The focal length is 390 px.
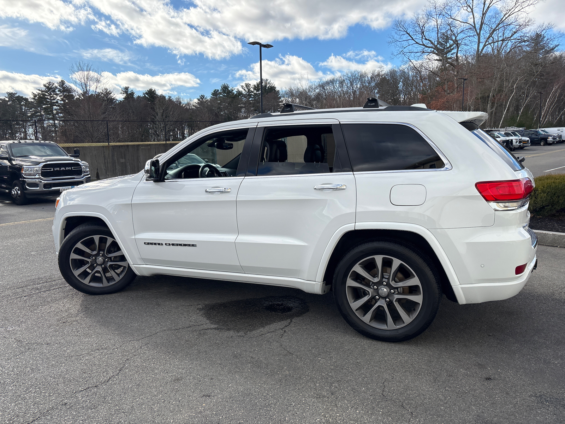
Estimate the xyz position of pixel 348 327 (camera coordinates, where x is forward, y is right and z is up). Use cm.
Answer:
(351, 60, -104)

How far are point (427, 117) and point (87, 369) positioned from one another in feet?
10.5

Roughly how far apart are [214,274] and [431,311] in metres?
1.96

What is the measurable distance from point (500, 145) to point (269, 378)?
2.76m

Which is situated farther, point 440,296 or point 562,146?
point 562,146

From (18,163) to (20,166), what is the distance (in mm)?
177

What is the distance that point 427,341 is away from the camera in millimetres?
3223

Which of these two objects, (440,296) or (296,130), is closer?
(440,296)

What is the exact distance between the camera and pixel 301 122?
3.51m

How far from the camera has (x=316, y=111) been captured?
3553mm

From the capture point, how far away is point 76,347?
10.5 ft

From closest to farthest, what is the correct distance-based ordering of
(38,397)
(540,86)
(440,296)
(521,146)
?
(38,397)
(440,296)
(521,146)
(540,86)

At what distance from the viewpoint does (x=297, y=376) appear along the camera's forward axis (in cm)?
275

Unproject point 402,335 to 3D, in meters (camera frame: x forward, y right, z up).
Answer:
(3.13, 0.96, -0.99)

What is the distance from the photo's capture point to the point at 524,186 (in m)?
2.90

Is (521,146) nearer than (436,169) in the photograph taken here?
No

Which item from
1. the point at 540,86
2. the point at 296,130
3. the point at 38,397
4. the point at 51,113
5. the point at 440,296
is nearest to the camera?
the point at 38,397

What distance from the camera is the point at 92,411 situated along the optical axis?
2.39m

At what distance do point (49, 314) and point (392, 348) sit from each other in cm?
326

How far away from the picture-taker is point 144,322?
367 centimetres

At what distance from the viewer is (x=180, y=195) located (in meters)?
3.77

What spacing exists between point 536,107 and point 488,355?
8851 cm

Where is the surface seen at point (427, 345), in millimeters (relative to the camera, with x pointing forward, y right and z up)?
(3158, 1170, -1079)
